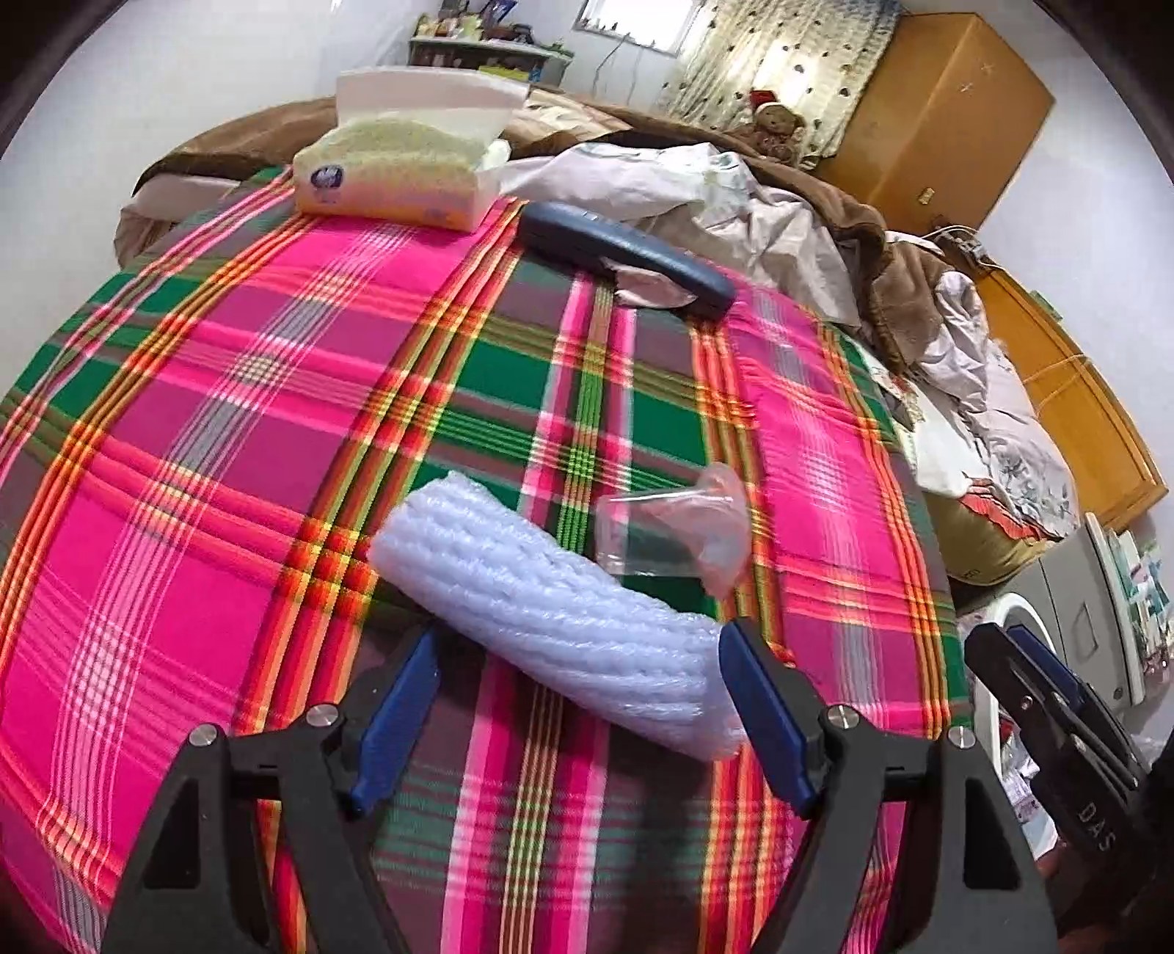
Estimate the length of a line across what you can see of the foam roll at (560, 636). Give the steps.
Actual span ~ 3.3 cm
Endpoints: (535, 680), (600, 568)
Span in pixels = sqrt((600 - 535)**2 + (680 - 568)**2) = 129 px
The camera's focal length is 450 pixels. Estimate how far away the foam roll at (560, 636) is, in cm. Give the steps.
Depth = focal length * actual span / span in pixels = 450 * 3.3 / 129 = 11.5 cm
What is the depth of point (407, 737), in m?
0.08
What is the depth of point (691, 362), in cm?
23.0
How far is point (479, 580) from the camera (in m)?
0.10
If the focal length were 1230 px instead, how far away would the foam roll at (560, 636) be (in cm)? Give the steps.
Depth = focal length * actual span / span in pixels = 1230 * 3.3 / 129 = 31.5 cm
